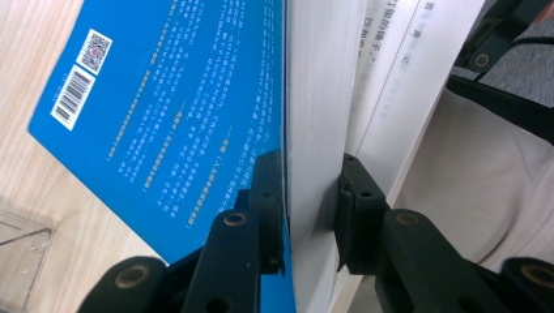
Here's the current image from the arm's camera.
**distance camera the point at [69, 214]**
Along the camera's viewing axis, the point at [69, 214] is 23.6 centimeters out.

**Could you estimate how far the point at [318, 132] is from the camera?**
The point at [318, 132] lies at roughly 8.1 centimeters from the camera.

**From the camera, how far is the point at [514, 86]?**
The z-distance from the camera to the point at [514, 86] is 81.1 centimeters.

**Measure how far the point at [110, 178] and the point at [69, 214] are from each other.**
The estimated distance from the point at [69, 214] to the point at [110, 178] is 5.4 centimeters.

**Kindly provide the distance between the point at [410, 31] and the point at [514, 86].**
The point at [410, 31] and the point at [514, 86] are 96.0 centimeters apart.

